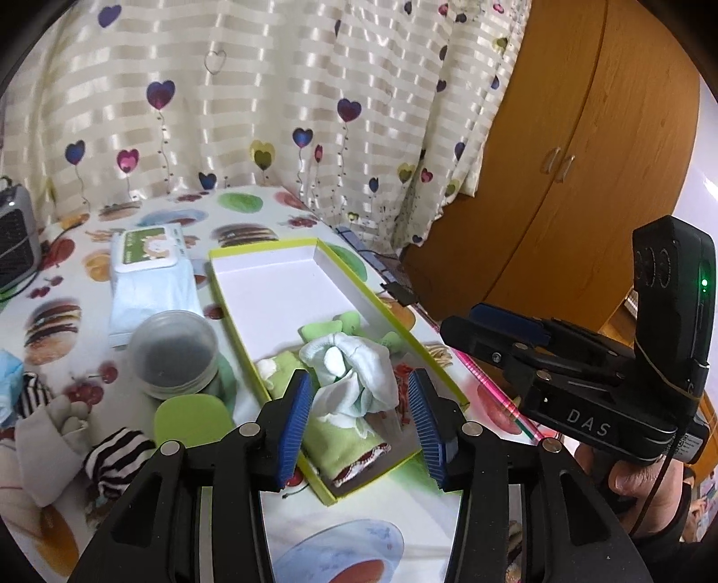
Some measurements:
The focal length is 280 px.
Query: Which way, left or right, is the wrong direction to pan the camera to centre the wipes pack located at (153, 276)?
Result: Right.
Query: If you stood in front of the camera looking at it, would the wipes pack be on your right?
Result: Yes.
